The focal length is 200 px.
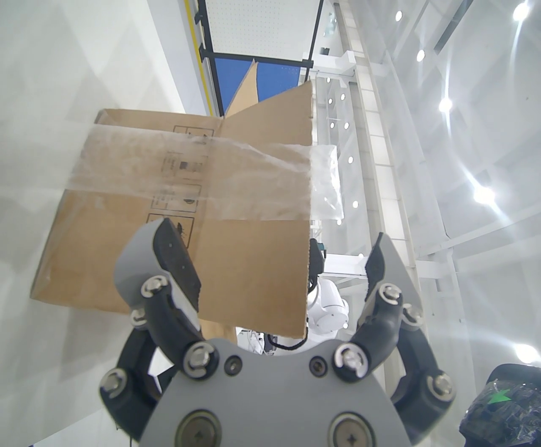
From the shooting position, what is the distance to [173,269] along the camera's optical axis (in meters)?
0.09

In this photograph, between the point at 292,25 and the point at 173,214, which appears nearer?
the point at 173,214

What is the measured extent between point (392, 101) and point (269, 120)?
759.1cm

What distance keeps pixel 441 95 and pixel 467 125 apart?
103.5 centimetres

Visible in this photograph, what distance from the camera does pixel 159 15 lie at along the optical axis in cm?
127.2

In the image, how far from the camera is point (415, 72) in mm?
5081

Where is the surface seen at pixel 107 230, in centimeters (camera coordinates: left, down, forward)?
(17.4, 0.8, 20.1)

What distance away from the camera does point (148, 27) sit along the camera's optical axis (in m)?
0.31

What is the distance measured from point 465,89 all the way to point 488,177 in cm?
201.5

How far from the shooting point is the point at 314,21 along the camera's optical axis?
5.601 ft

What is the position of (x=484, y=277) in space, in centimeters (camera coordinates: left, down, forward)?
(-420.9, 109.4, 376.4)

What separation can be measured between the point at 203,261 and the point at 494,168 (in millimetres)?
5720

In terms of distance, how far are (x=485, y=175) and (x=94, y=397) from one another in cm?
595.3

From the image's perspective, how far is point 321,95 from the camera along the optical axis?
23.821 ft

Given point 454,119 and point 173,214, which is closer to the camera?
point 173,214

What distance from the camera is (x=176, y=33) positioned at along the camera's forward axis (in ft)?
5.03

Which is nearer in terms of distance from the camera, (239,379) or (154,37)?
(239,379)

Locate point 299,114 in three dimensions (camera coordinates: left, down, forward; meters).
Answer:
(-0.023, -0.104, 0.192)

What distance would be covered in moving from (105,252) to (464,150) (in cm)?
616.1

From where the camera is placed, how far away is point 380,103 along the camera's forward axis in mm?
6025

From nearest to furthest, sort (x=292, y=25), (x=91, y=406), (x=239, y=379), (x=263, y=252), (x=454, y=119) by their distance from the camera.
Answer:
(x=239, y=379)
(x=263, y=252)
(x=91, y=406)
(x=292, y=25)
(x=454, y=119)

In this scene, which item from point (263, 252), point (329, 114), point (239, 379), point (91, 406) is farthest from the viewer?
point (329, 114)

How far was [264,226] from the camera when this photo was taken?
176mm
